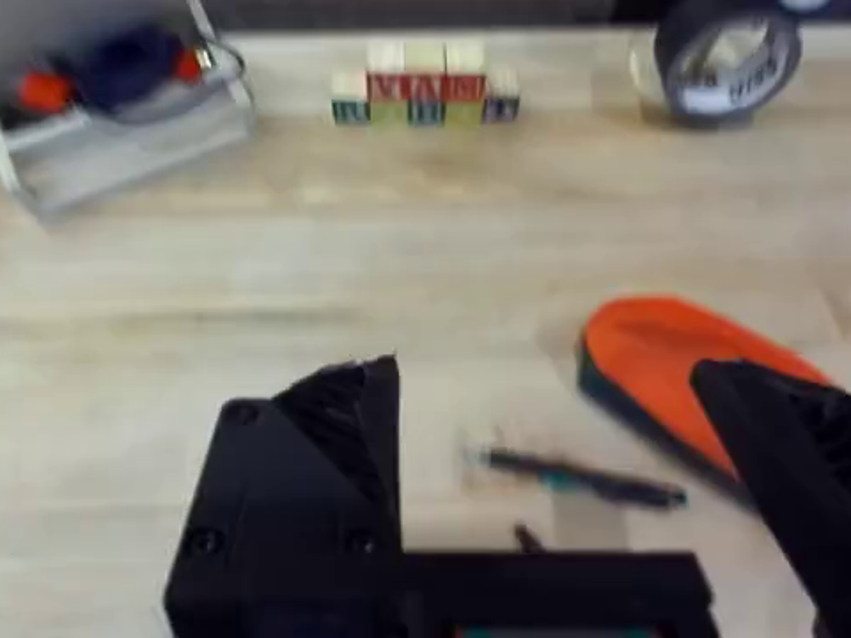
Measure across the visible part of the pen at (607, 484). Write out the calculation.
Actual span ≈ 12.8 cm
Opposite edges: (485, 459), (685, 501)
Span in pixels = √((685 − 485)² + (501 − 459)²) = 204 px
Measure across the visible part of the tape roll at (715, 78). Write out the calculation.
Actual span ≈ 10.0 cm
Opposite edges: (656, 62), (798, 62)
Span in pixels = 798 − 656 = 142 px
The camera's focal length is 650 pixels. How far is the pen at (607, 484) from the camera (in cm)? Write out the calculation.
Depth = focal length × actual span / span in pixels = 650 × 12.8 / 204 = 40.8 cm
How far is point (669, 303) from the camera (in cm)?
37.3
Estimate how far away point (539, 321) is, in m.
0.464
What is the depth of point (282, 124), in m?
0.532
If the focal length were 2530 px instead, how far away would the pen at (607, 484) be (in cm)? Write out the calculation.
Depth = focal length × actual span / span in pixels = 2530 × 12.8 / 204 = 158.7 cm
